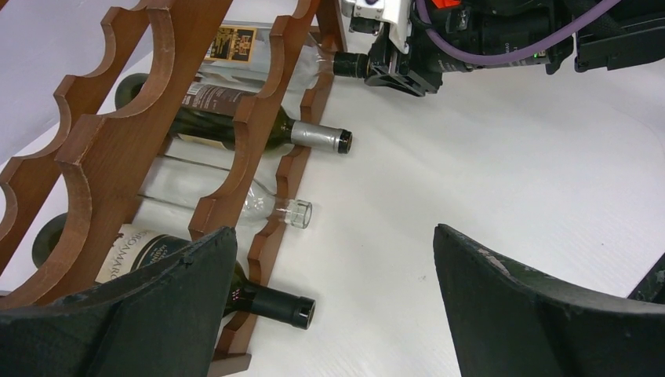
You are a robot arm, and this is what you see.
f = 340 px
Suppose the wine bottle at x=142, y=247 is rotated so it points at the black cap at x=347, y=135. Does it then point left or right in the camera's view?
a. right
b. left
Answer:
a.
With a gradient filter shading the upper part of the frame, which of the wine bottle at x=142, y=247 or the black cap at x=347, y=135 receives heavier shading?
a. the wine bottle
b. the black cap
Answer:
b.
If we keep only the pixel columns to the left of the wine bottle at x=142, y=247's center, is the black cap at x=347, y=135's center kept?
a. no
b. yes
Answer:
a.
